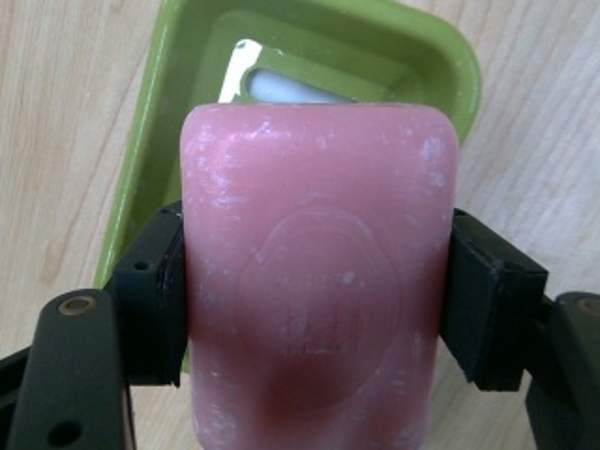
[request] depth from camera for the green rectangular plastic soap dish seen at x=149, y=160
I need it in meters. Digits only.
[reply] 0.123
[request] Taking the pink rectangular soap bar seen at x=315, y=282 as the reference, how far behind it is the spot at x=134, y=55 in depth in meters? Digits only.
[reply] 0.070
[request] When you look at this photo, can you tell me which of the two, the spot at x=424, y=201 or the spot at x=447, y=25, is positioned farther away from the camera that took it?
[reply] spot at x=447, y=25
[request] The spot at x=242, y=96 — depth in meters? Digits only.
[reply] 0.141
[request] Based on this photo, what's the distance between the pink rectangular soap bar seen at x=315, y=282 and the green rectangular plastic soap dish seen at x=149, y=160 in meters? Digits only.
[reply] 0.075
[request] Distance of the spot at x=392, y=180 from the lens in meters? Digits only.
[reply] 0.073
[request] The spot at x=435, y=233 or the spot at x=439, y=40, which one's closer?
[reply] spot at x=435, y=233
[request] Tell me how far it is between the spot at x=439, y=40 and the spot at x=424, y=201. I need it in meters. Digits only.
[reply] 0.056
